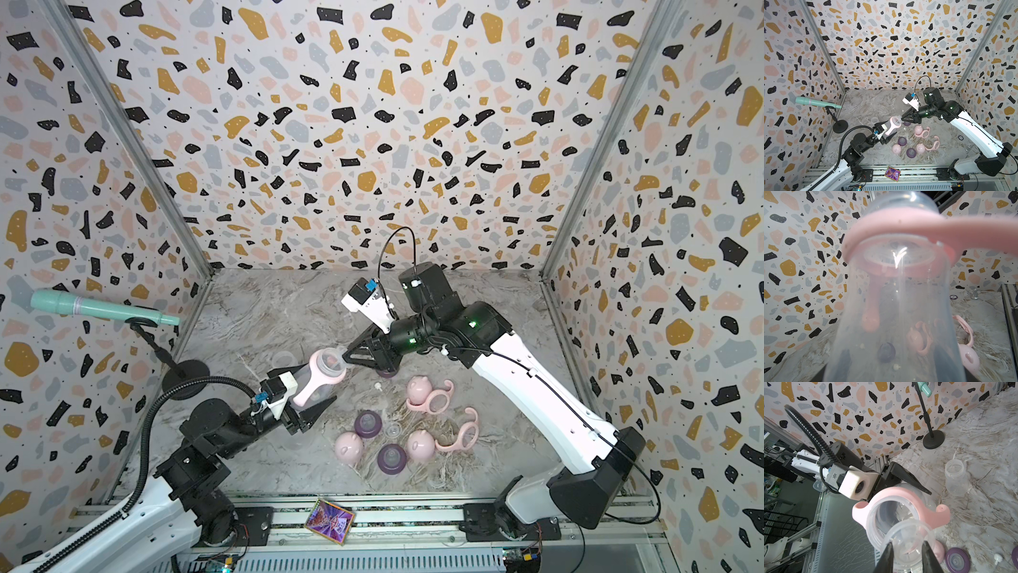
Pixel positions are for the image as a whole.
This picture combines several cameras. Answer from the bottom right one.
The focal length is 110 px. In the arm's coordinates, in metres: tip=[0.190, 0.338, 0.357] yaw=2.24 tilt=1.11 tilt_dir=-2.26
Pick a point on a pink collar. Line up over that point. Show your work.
Pink collar: pixel (906, 494)
Spot straight below the gripper: (909, 548)
Error right in the image: about 0.000 m
Error up in the image: about 0.045 m
Image right, in the arm's axes = (cos(yaw), sin(yaw)) = (cos(2.24), sin(2.24)) = (-0.620, 0.784)
Image up, in the arm's axes = (-sin(yaw), cos(yaw)) = (-0.784, -0.620)
Move = error right * image right + error up * image up = 0.000 * (-0.620, 0.784) + 0.045 * (-0.784, -0.620) = (-0.035, -0.028) m
Goal = tip + move = (0.190, 0.338) + (-0.035, -0.028) = (0.155, 0.310) m
Distance to move = sqrt((-0.035)^2 + (-0.028)^2) = 0.045 m
Lined up already (within 0.02 m)? 0.045 >= 0.02, so no
